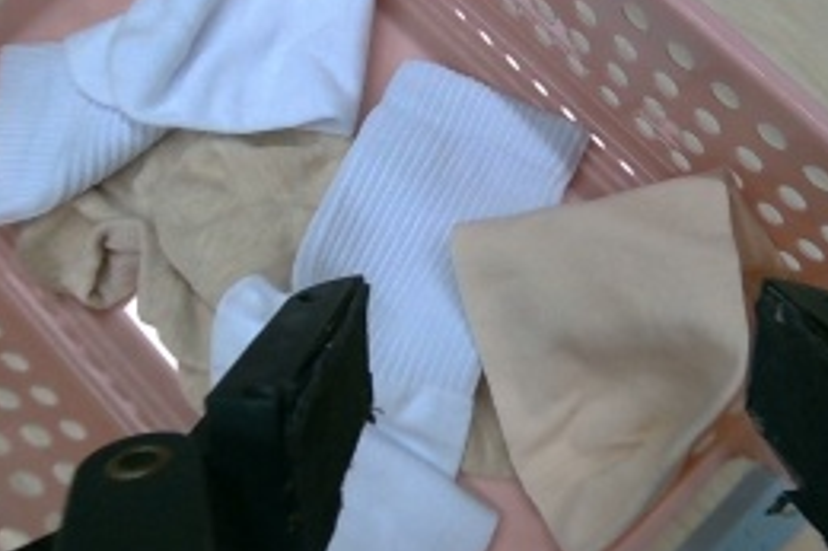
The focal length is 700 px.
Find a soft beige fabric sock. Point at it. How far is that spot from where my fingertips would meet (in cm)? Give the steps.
Where the fingertips would meet: pixel (553, 323), depth ≈ 11.2 cm
Soft beige fabric sock: pixel (600, 281), depth ≈ 18.5 cm
Ahead = object depth - fingertip depth = 18.5 - 11.2 = 7.3 cm
Right of the fingertips ≈ 1.8 cm
Down from the fingertips ≈ -0.7 cm
Distance = sqrt(ahead^2 + right^2 + down^2) = sqrt(7.3^2 + 1.8^2 + (-0.7)^2) = 7.6 cm
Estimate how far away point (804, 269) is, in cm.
20.5
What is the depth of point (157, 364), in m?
0.237
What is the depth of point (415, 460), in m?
0.217
